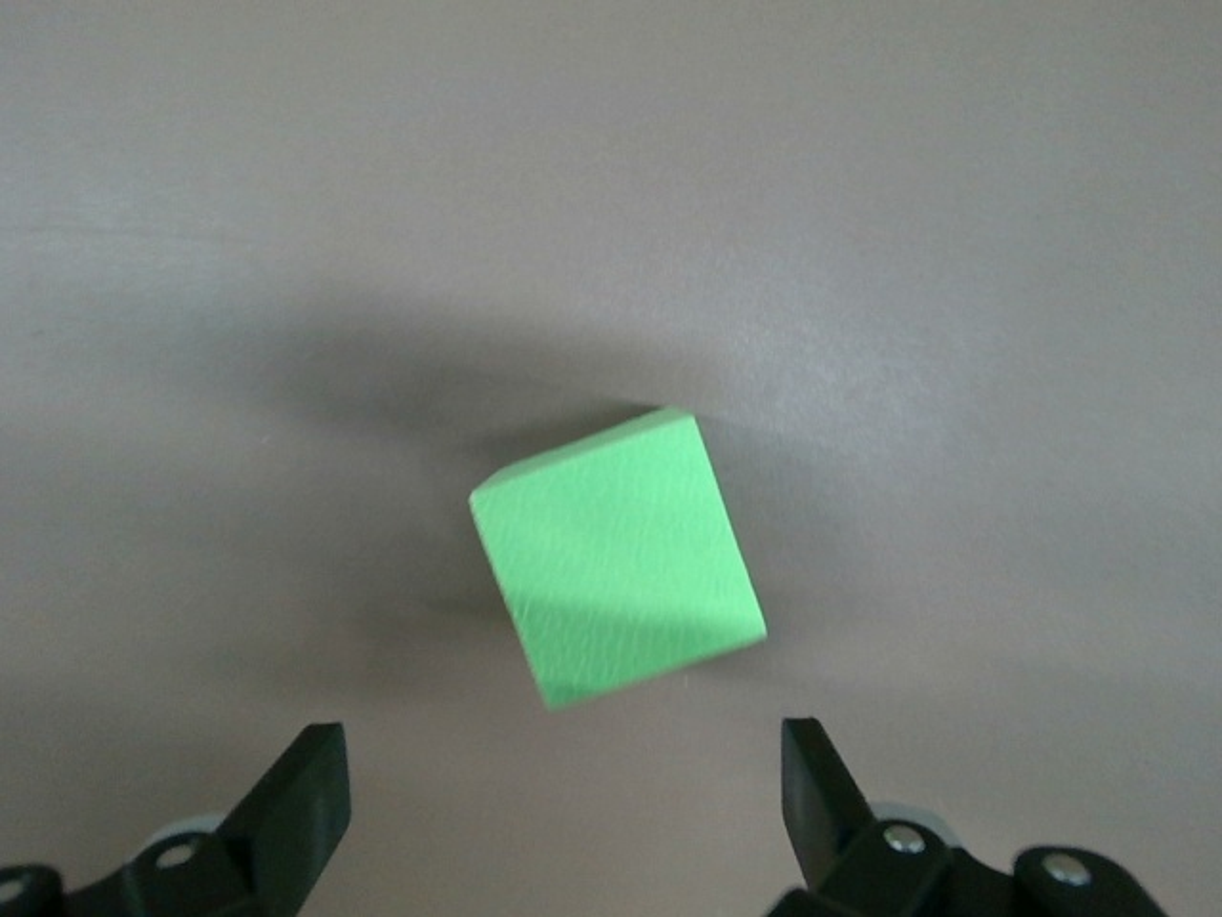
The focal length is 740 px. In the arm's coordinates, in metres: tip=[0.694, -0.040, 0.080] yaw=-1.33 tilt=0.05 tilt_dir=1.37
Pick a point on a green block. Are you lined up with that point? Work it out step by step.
Green block: at (604, 530)
Spot straight below the gripper: (576, 685)
Gap right in the image: about 0.007 m
Gap up in the image: about 0.040 m
Image right, in the arm's axes = (cos(yaw), sin(yaw)) = (cos(-1.33), sin(-1.33)) = (0.238, -0.971)
Image up, in the arm's axes = (-sin(yaw), cos(yaw)) = (0.971, 0.238)
Move = gap right * image right + gap up * image up = 0.007 * (0.238, -0.971) + 0.040 * (0.971, 0.238) = (0.041, 0.003) m
New position = tip + move = (0.694, -0.040) + (0.041, 0.003) = (0.735, -0.037) m
Length of the move = sqrt(0.041^2 + 0.003^2) = 0.041 m
Lined up (within 0.02 m)? 0.041 >= 0.02, so no
